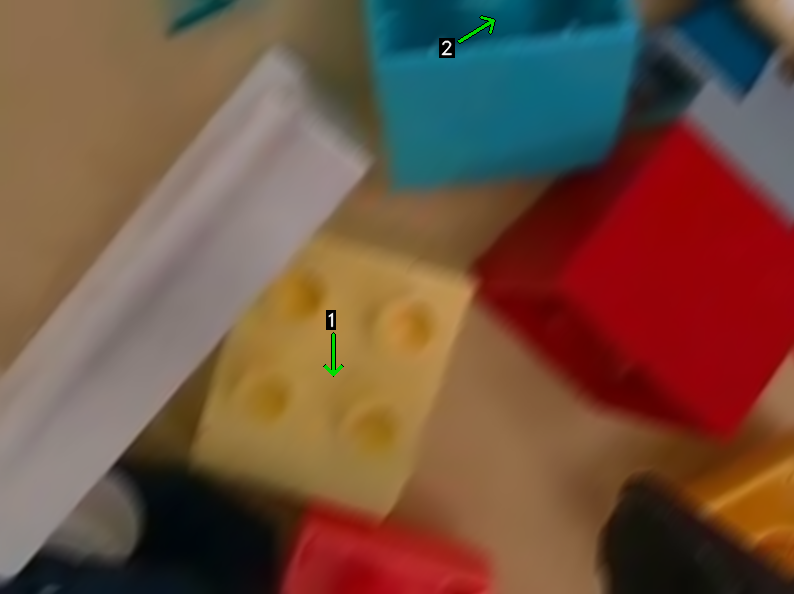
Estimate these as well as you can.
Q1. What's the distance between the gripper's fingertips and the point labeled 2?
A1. 0.068 m

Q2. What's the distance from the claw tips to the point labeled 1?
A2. 0.043 m

